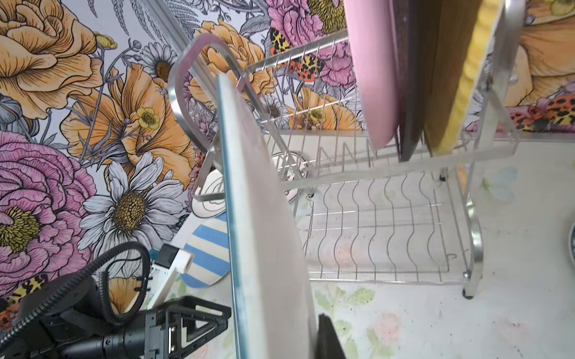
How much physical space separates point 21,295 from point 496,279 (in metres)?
0.93

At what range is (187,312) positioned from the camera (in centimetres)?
32.4

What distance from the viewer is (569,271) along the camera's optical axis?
33.5 centimetres

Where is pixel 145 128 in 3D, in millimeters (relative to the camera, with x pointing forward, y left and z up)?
(713, 389, 130)

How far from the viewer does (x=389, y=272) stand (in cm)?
44.1

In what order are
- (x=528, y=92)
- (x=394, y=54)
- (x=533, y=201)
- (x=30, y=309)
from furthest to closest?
(x=528, y=92), (x=533, y=201), (x=30, y=309), (x=394, y=54)

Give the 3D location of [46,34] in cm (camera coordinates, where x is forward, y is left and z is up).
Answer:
(54.8, 49.0, 27.7)

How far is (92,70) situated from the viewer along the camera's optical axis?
2.004ft

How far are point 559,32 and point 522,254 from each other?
344mm

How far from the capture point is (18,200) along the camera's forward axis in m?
0.54

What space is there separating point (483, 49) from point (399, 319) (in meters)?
0.40

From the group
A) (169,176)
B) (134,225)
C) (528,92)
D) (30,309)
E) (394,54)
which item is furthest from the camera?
(169,176)

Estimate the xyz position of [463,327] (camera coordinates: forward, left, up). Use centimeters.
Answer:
(35.2, -27.5, -21.5)

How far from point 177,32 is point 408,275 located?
0.82m

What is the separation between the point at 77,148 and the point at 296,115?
56.1 centimetres

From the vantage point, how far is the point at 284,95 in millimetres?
769

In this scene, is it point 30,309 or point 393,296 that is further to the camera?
point 393,296

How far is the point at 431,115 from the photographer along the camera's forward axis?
198 millimetres

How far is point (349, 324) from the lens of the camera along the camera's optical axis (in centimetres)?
42.0

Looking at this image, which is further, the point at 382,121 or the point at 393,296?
the point at 393,296

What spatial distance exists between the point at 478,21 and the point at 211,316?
0.39 metres

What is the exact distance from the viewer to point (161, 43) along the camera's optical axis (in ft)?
2.39

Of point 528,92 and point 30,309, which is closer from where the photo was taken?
point 30,309
